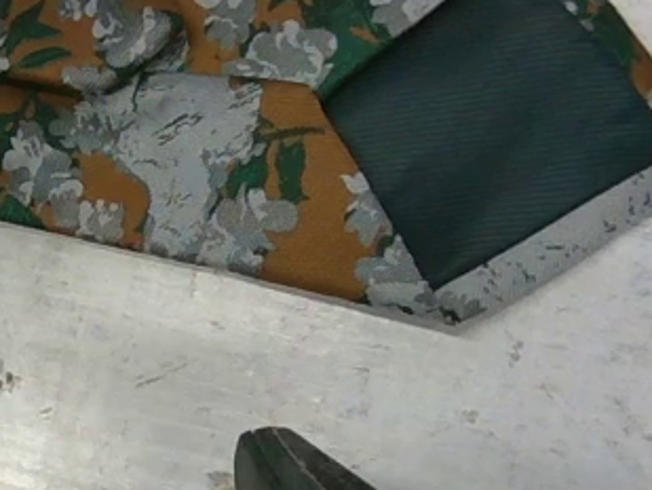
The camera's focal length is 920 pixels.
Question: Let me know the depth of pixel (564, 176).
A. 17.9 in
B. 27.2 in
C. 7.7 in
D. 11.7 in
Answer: C.

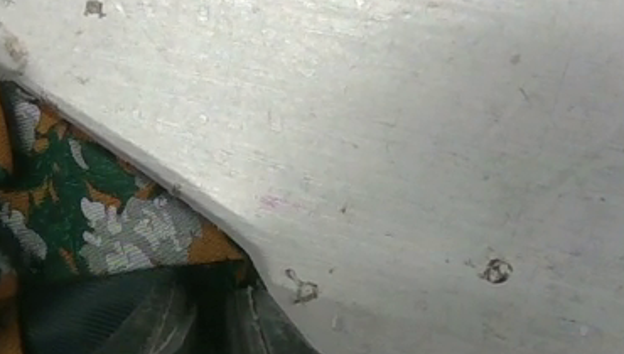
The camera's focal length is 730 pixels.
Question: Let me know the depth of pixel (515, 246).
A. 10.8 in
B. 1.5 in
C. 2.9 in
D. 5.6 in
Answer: D.

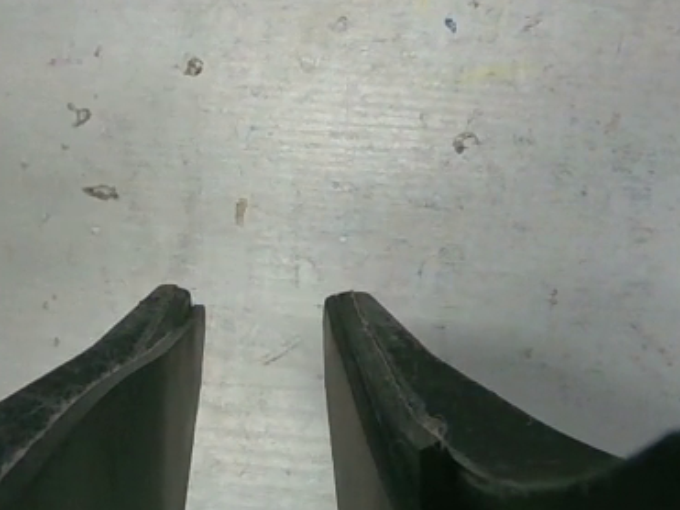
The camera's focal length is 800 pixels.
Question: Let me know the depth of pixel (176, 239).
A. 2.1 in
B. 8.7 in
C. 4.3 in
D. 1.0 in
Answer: B.

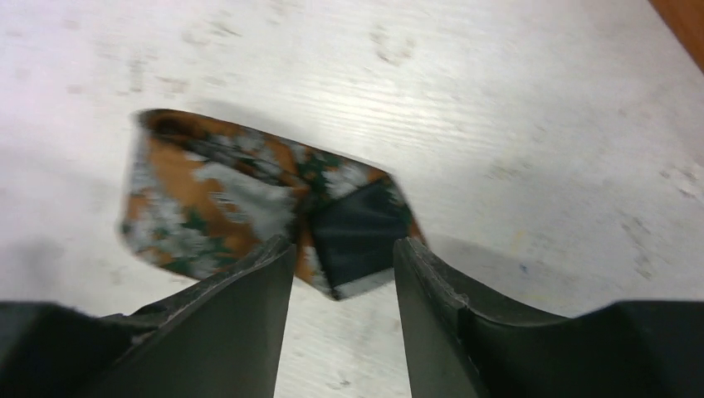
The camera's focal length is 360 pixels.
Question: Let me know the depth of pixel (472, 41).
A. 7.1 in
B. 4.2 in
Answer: A.

